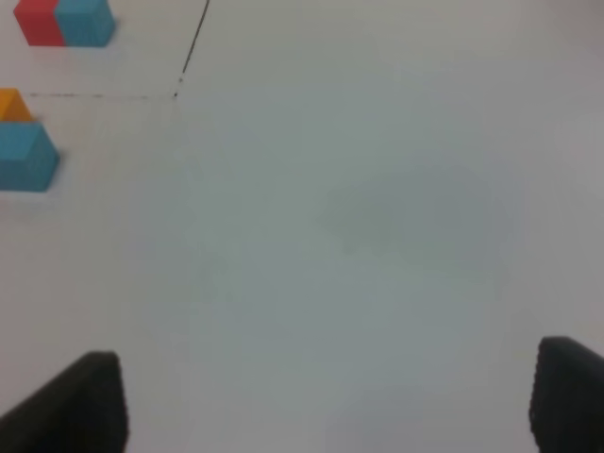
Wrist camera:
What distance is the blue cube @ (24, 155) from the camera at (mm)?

Around 436 mm

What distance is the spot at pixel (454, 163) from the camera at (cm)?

Around 46.8 cm

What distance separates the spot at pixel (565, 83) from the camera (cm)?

Around 52.6 cm

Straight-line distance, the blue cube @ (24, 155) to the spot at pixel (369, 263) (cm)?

Around 27.3 cm

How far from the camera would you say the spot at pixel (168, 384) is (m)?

Around 0.357 m

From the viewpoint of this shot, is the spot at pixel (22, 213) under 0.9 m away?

Yes

